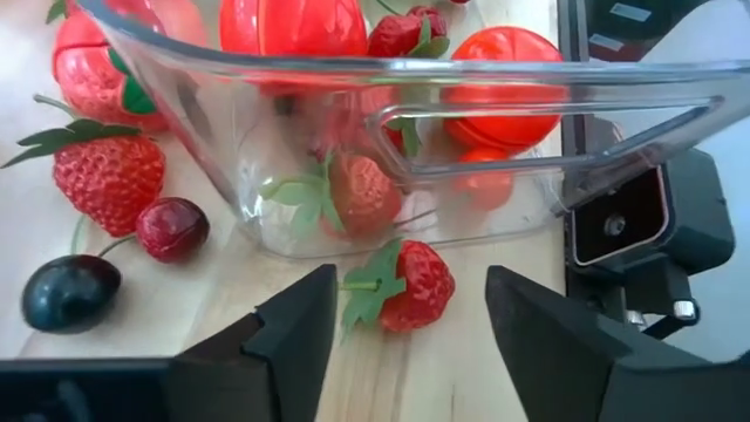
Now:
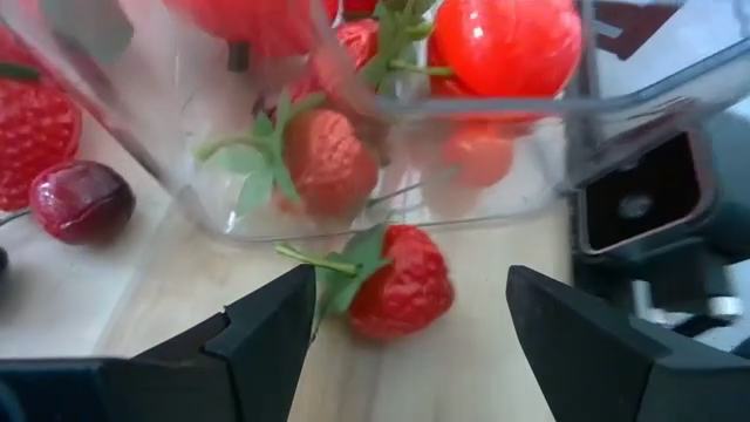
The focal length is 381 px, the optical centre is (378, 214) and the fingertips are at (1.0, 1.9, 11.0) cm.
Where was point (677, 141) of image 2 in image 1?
[649, 174]
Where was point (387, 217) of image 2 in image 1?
[409, 236]
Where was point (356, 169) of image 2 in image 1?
[386, 199]
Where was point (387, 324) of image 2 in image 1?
[406, 320]
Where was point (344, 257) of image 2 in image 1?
[366, 269]
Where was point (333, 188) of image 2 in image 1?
[367, 215]
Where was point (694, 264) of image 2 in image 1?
[662, 274]
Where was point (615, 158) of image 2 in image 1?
[601, 186]
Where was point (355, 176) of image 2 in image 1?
[385, 205]
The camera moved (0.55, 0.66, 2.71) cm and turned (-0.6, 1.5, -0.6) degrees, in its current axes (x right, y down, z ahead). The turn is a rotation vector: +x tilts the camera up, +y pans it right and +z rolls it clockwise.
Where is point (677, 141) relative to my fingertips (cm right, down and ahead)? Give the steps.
Match in image 1: (649, 174)
Lens distortion: small
Corrected for the turn = (649, 174) rotated by (0.6, -1.5, 0.6) degrees = (635, 173)
Disparity in x = 635 − 677 = -42 px
Pixels from centre = 635 − 378 = 257 px
Depth = (focal length × move right − pixels from centre × move ahead) / disparity = (381 × 0.55 − 257 × 2.71) / (-42) = (209.55 − 696.47) / (-42) = -486.92 / (-42) = 11.6 cm
Right of the camera ≈ 9.3 cm
Down from the camera ≈ -2.3 cm
From the fingertips = (right, down, depth) − fingertips = (9.3, -2.3, 11.6) − (1.0, 1.9, 11.0) = (8.3, -4.2, 0.6) cm
Between the fingers? no
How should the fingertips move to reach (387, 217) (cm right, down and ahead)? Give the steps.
Match in image 1: (409, 236)
Lens distortion: small
Corrected for the turn = (409, 236) rotated by (0.6, -1.5, 0.6) degrees = (399, 232)
Disparity in y = 232 − 217 = 15 px
Pixels from centre = 232 − 214 = 18 px
Depth = (focal length × move down − pixels from centre × move ahead) / disparity = (381 × 0.66 − 18 × 2.71) / 15 = (251.46 − 48.78) / 15 = 202.68 / 15 = 13.5 cm
Right of the camera = (x − centre x) × depth / focal length = (387 − 378) × 13.5 / 381 = 0.3 cm
Down from the camera = (y − centre y) × depth / focal length = (217 − 214) × 13.5 / 381 = 0.1 cm
From the fingertips = (right, down, depth) − fingertips = (0.3, 0.1, 13.5) − (1.0, 1.9, 11.0) = (-0.7, -1.8, 2.5) cm
Between the fingers? no
